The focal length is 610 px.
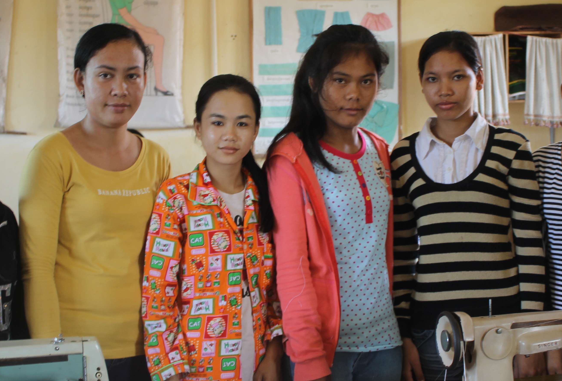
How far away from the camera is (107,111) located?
1.73 meters

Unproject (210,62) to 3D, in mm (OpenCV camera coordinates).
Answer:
(-471, -849, 4049)

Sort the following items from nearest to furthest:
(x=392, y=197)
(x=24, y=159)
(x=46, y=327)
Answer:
1. (x=46, y=327)
2. (x=392, y=197)
3. (x=24, y=159)

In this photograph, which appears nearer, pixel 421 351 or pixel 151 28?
pixel 421 351

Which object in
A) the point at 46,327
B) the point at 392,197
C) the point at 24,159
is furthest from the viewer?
the point at 24,159

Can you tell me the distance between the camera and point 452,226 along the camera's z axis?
177cm

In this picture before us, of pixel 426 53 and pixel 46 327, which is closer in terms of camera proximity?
pixel 46 327

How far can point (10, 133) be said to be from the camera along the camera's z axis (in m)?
3.82

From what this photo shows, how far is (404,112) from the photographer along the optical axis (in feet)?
14.0

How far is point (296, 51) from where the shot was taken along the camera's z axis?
4080 millimetres

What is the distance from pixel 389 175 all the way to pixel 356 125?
0.62ft

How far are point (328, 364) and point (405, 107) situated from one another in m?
2.91

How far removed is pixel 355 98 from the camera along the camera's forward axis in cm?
174

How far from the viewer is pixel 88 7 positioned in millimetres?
3837

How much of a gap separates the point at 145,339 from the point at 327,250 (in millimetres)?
545

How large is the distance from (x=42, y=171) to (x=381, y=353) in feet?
3.53

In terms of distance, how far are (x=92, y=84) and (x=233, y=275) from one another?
0.69 meters

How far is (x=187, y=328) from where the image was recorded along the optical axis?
163 cm

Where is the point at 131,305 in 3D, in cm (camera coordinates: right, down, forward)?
(-42, 32, 169)

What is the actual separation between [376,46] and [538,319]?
868 millimetres

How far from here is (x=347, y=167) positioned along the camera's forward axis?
1786 millimetres

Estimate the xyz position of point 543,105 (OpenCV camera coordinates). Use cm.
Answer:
(177, -58, 419)

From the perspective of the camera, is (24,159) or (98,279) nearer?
(98,279)
